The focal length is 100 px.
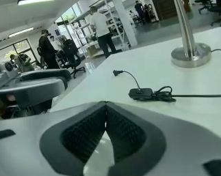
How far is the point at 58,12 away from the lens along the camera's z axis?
3538 mm

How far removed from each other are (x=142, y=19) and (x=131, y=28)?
5.906 feet

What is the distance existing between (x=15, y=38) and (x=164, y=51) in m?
6.403

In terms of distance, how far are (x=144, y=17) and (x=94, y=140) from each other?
214.22 inches

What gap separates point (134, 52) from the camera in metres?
0.635

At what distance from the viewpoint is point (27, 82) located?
13.2 centimetres

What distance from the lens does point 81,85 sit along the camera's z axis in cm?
56.2

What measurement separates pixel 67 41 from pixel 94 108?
333.3 centimetres

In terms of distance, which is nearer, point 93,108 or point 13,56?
point 93,108

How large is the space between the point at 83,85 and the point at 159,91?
384 mm

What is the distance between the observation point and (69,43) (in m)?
2.846

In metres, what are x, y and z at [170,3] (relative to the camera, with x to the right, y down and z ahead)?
(2.833, -3.543, 3.206)

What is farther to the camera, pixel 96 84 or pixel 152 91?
pixel 96 84

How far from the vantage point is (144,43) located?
3.195 meters

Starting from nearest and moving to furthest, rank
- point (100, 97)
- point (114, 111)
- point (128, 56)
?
point (114, 111) < point (100, 97) < point (128, 56)

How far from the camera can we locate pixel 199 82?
0.245 metres

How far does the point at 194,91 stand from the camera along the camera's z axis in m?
0.238

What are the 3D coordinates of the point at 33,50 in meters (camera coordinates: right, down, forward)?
(-3.982, -1.699, 4.320)

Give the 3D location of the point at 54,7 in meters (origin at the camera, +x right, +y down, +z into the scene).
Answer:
(-2.432, -3.227, 3.108)

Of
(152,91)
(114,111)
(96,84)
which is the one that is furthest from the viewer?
(96,84)

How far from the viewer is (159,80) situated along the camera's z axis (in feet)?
1.105

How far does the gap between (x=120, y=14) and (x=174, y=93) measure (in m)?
3.577

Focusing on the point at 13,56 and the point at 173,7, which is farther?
the point at 173,7
